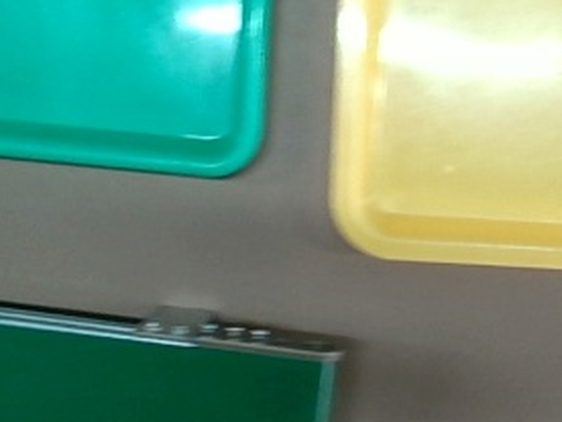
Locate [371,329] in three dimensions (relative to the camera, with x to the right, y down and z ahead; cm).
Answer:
(5.8, 7.6, 50.1)

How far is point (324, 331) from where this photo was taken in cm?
50.6

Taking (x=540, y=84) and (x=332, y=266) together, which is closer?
(x=540, y=84)

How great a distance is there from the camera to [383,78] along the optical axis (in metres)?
0.482

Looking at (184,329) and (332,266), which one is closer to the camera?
(184,329)

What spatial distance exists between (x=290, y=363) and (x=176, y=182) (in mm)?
139

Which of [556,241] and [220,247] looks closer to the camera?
[556,241]

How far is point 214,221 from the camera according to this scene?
1.668 feet

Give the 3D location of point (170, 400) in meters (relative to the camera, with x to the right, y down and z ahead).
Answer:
(-0.061, 0.107, 0.456)

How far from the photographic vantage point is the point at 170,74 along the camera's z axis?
502 mm

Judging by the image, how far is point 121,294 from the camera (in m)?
0.523

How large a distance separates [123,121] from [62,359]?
148mm

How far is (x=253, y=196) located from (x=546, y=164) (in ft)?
0.603

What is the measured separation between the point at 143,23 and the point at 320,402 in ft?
0.817

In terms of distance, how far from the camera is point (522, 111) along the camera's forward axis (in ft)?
1.552

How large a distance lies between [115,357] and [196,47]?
0.620 feet

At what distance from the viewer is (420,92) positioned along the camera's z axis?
18.91 inches

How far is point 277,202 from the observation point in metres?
0.501

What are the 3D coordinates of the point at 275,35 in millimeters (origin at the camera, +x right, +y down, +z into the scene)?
(-1, -105, 490)

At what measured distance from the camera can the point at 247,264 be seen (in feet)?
1.668

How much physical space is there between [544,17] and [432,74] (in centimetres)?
7.6
